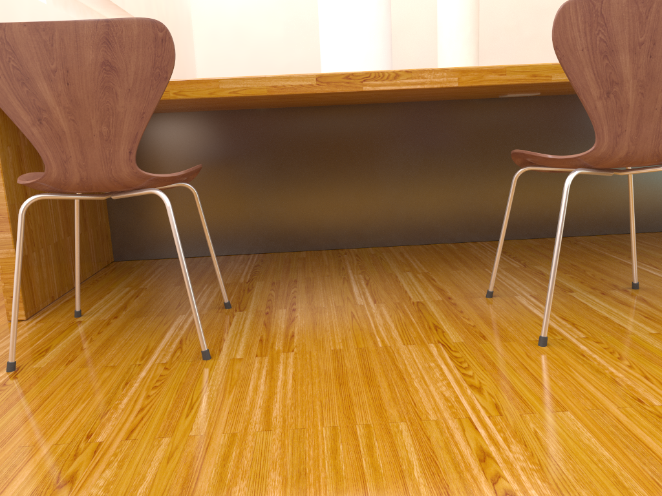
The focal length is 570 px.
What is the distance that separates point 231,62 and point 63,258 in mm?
6147

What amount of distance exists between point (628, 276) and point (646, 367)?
0.71 meters

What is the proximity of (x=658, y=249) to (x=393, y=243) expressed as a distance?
945mm

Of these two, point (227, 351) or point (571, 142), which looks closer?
point (227, 351)

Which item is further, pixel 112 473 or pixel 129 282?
pixel 129 282

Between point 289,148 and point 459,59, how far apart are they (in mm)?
4230

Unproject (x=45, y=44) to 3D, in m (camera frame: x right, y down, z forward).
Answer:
(-0.54, -0.38, 1.08)

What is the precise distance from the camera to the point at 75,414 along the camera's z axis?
100 centimetres

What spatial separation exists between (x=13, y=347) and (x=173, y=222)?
426 mm

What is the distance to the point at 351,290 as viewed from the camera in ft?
5.53

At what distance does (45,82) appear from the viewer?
110 centimetres

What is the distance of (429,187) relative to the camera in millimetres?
2250

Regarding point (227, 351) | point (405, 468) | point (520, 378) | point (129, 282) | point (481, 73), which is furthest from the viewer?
point (129, 282)

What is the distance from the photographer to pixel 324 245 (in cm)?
228

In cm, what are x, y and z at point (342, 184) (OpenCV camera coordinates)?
(5, -25, 223)

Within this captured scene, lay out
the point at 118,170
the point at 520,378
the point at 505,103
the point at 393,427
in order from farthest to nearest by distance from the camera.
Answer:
the point at 505,103 > the point at 118,170 > the point at 520,378 > the point at 393,427

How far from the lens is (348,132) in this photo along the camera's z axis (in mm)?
2193

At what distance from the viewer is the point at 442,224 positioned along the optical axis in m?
2.28

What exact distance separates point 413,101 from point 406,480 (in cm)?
163

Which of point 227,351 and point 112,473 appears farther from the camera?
point 227,351

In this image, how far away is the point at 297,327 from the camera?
139 cm

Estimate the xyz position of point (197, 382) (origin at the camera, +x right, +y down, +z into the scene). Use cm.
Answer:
(-26, 26, 111)

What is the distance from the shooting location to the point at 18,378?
1.16 metres
